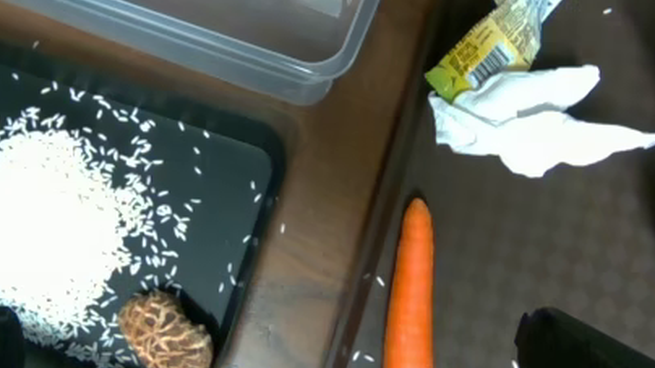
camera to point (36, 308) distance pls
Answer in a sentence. The distance between the lens and point (36, 308) is 12.9 inches.
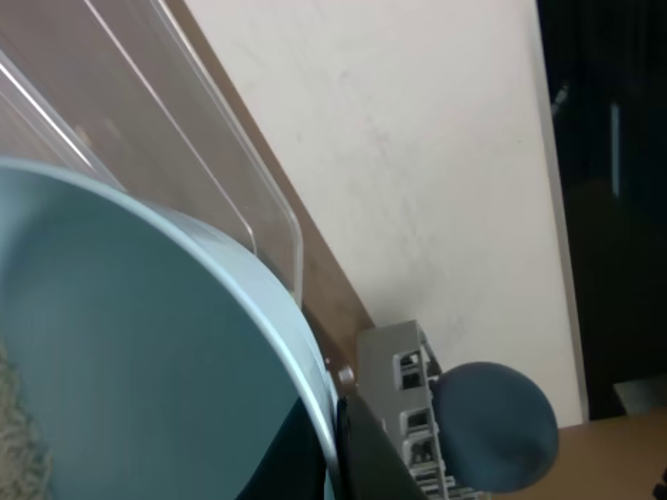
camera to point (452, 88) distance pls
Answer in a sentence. The distance between the lens and point (452, 88) is 23.6 inches.
